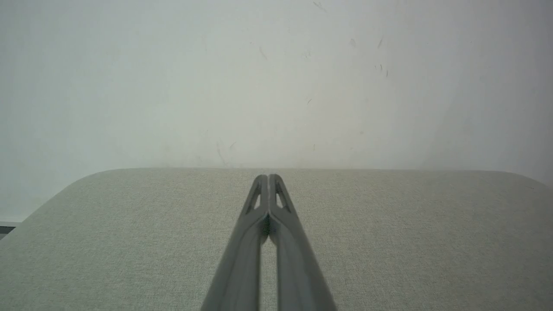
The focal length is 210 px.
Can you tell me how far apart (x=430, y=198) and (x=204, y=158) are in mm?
542

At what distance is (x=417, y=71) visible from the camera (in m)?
0.511

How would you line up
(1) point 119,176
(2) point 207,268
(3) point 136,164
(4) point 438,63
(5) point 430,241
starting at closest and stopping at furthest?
(2) point 207,268 < (5) point 430,241 < (1) point 119,176 < (4) point 438,63 < (3) point 136,164

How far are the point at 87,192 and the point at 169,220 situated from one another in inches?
8.36

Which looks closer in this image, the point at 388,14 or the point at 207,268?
the point at 207,268

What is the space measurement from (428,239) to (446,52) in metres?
0.454

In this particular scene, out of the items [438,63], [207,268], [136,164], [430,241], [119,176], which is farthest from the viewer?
[136,164]

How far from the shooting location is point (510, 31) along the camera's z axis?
471 millimetres

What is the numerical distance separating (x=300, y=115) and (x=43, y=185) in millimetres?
851

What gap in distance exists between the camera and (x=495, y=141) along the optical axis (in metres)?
0.612

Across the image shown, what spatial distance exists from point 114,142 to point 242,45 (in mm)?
448

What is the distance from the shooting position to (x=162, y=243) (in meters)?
0.274

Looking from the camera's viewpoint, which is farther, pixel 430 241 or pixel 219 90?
pixel 219 90

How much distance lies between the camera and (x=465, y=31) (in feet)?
1.546

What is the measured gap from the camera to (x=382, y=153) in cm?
62.0

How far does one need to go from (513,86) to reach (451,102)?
0.572ft

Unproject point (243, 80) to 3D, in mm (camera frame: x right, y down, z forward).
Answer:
(-78, -166, 514)

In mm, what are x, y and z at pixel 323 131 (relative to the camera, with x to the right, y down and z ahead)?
(130, -47, 581)

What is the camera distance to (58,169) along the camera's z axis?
24.69 inches

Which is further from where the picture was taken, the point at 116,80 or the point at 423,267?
the point at 116,80

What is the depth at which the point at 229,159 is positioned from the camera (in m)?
0.619

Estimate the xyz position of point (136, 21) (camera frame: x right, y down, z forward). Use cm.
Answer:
(-30.3, -27.8, 45.1)

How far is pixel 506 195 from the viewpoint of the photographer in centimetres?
40.2
